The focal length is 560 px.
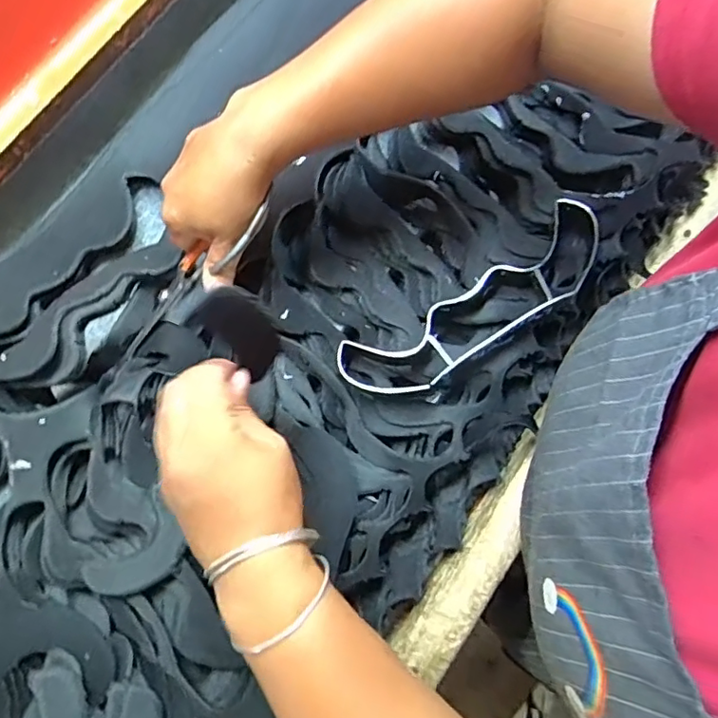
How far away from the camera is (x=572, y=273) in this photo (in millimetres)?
463

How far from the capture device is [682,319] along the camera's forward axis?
0.837 ft

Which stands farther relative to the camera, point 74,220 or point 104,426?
point 74,220

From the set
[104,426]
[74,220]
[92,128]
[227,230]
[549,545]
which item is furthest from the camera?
[92,128]

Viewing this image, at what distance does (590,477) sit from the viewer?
0.258m

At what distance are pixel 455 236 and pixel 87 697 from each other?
0.456 metres

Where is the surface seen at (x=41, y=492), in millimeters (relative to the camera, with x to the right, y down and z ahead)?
(-243, 102, 430)

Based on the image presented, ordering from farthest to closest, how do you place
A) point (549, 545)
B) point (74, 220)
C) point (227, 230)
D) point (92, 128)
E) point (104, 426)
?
1. point (92, 128)
2. point (74, 220)
3. point (104, 426)
4. point (227, 230)
5. point (549, 545)

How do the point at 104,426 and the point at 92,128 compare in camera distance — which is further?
the point at 92,128

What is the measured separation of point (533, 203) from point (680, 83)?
0.744 feet

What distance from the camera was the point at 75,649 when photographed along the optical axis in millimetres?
414

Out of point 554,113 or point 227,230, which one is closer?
point 227,230

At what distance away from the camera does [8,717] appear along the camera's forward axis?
40.0 cm

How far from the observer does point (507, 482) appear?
459 mm

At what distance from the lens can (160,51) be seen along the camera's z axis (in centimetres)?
54.7

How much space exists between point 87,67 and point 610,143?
1.438 feet

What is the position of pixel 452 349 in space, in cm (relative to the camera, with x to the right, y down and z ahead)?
(7.7, -0.7, 46.1)

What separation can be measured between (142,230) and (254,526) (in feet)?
1.101

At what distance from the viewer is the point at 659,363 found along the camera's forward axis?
25.6 cm

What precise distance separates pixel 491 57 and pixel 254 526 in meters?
0.302

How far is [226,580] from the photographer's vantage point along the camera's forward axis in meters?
0.307

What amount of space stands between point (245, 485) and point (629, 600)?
19.0 cm

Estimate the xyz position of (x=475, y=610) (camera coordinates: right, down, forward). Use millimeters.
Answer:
(88, 189, 424)
